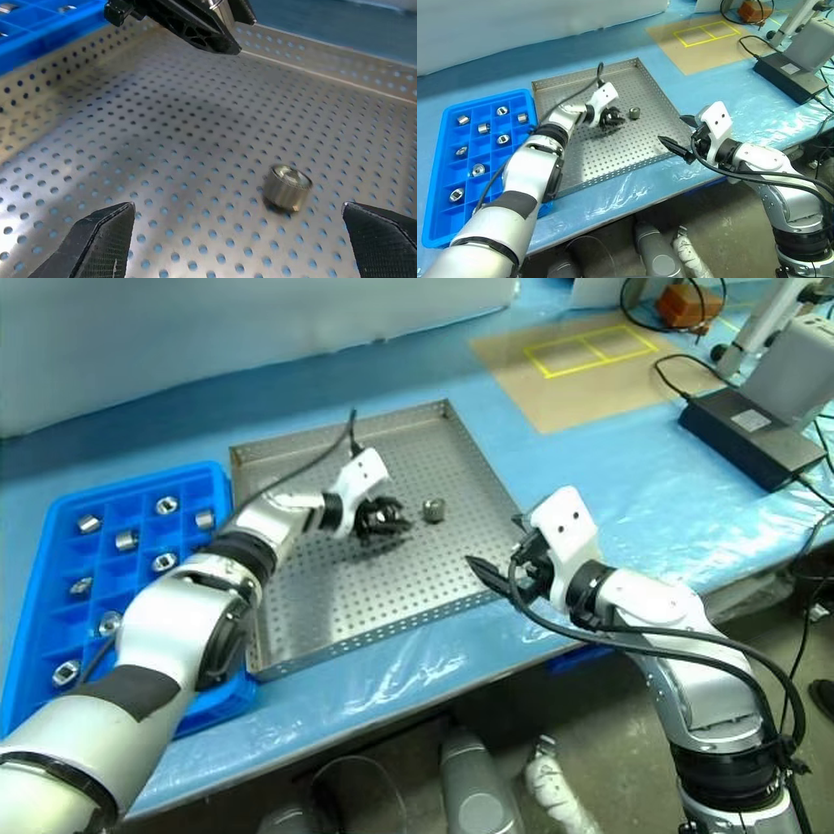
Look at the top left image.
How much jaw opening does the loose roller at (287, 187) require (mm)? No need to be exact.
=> About 39 millimetres
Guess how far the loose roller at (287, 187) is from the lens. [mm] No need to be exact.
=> About 242 millimetres
